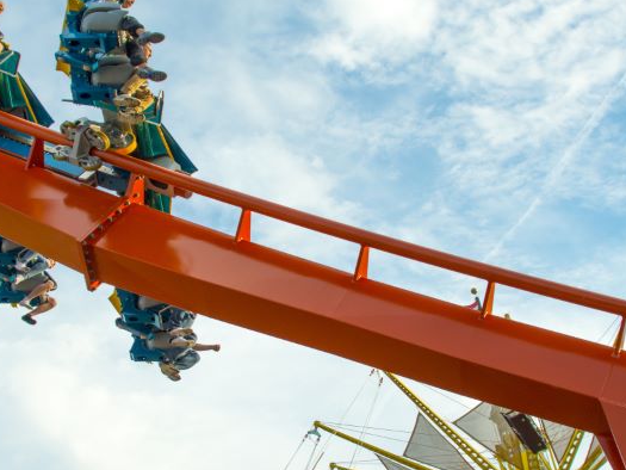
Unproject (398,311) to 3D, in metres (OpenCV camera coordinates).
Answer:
(0.48, 0.43, 5.23)

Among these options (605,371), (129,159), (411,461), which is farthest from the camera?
(411,461)

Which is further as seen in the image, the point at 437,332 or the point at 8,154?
the point at 8,154

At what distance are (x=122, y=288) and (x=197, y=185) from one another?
31.8 inches

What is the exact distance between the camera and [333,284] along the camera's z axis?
5446 millimetres

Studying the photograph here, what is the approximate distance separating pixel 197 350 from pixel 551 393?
126 inches

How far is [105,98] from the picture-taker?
20.8ft

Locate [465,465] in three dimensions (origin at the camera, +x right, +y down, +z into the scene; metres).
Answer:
(3.09, 4.68, 19.05)

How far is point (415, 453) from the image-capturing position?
2039 cm

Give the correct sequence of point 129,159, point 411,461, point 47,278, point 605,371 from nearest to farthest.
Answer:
1. point 605,371
2. point 129,159
3. point 47,278
4. point 411,461

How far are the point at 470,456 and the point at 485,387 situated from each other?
46.4 feet

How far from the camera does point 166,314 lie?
7.03 m

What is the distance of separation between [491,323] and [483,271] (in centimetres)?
31

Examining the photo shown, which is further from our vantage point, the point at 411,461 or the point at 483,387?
the point at 411,461

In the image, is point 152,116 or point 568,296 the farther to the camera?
point 152,116

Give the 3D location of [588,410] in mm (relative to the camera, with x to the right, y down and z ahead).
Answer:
(1393, 892, 4802)

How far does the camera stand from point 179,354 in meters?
7.15

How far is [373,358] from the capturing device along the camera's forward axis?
5.26m

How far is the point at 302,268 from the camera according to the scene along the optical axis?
5.59 meters

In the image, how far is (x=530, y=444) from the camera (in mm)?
14252

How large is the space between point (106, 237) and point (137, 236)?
19 cm

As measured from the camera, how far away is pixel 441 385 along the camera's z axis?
5.19 metres

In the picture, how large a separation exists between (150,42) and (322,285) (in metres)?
2.18
